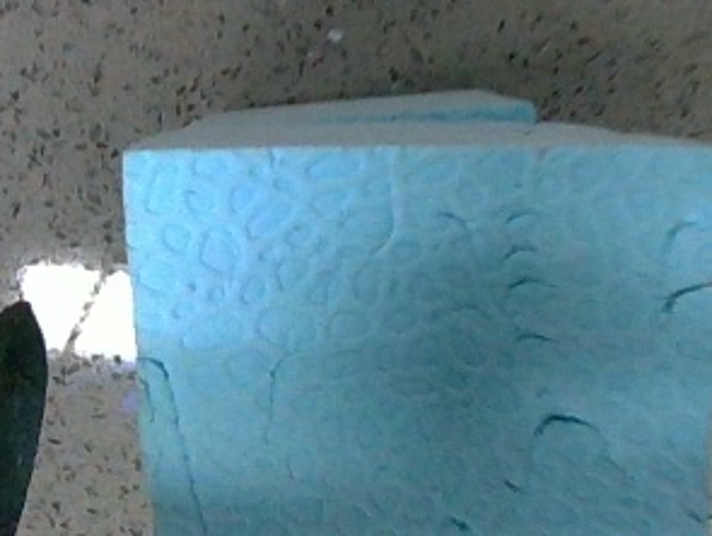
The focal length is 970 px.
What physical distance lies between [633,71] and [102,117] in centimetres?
11.7

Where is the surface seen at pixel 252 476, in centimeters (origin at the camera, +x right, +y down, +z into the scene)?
(-1.0, 2.0, 9.4)

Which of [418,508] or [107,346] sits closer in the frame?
[418,508]

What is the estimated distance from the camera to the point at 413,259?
9.1 centimetres

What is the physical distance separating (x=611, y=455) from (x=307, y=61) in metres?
0.133

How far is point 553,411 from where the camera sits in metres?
0.094

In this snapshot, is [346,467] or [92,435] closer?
[346,467]

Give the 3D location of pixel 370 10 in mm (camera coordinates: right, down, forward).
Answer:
(3, -56, 206)

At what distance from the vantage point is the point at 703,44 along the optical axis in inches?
8.32

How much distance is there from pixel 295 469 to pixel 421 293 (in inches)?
0.81

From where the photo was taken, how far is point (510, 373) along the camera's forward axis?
9.3 centimetres

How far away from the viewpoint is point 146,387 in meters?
0.093

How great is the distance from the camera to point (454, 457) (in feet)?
0.308

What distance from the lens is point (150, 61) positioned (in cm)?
20.5

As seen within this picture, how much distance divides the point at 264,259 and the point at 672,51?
5.97 inches

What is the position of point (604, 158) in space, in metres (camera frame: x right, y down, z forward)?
(0.023, -0.010, 0.090)

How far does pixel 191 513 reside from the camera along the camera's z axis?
94mm

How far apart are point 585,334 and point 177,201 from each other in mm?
41

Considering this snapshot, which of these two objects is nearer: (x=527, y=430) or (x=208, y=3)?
(x=527, y=430)

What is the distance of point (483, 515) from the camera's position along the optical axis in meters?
0.095
